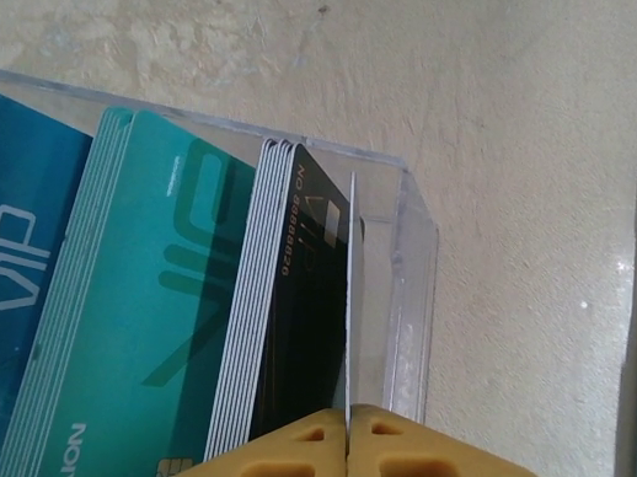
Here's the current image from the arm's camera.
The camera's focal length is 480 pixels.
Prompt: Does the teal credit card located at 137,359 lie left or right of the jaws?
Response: I'm going with left.

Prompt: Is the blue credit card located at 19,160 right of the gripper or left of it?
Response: Left, that's it.

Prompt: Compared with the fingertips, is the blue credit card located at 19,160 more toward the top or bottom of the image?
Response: The blue credit card located at 19,160 is closer to the top edge than the fingertips.

